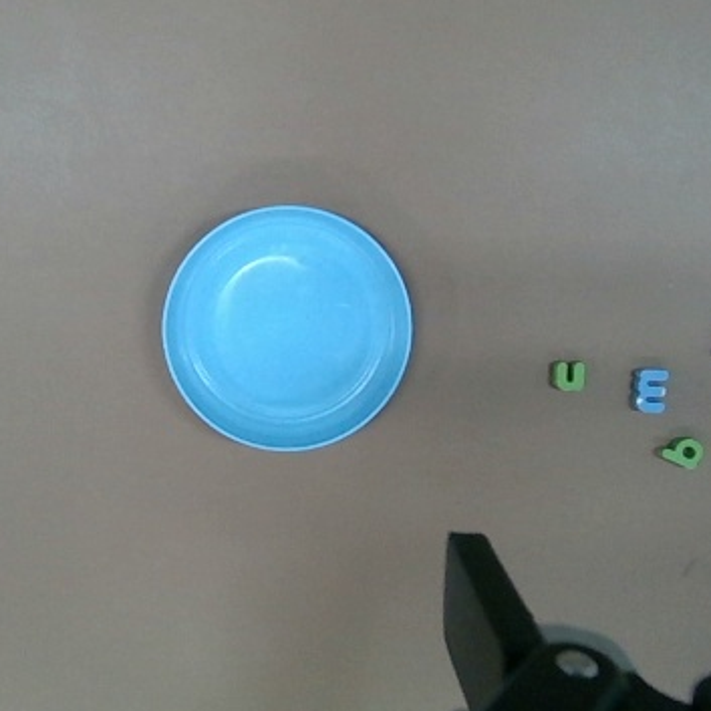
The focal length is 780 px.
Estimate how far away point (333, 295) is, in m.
0.644
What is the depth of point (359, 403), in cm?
64.1
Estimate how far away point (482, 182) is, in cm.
63.8
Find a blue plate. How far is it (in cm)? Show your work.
Position in the image: (289, 327)
Edge pixels: (162, 328), (411, 328)
Size in the image = 411 - 162 = 249 px
Real size ≈ 20.0 cm
Distance from the camera = focal length * real size / size in the image = 780 * 20.0 / 249 = 62.7 cm
